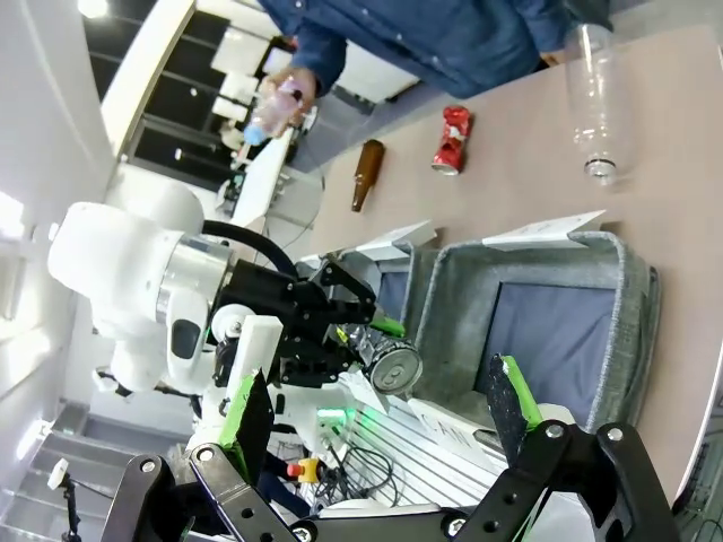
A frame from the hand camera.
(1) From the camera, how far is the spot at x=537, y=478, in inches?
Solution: Approximately 3.1 in.
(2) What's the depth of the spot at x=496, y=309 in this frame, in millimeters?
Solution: Its depth is about 541 mm.
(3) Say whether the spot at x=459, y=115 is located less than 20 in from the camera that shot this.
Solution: no
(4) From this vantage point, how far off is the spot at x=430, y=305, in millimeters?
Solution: Estimated at 537 mm.
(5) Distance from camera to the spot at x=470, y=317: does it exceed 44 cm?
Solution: yes
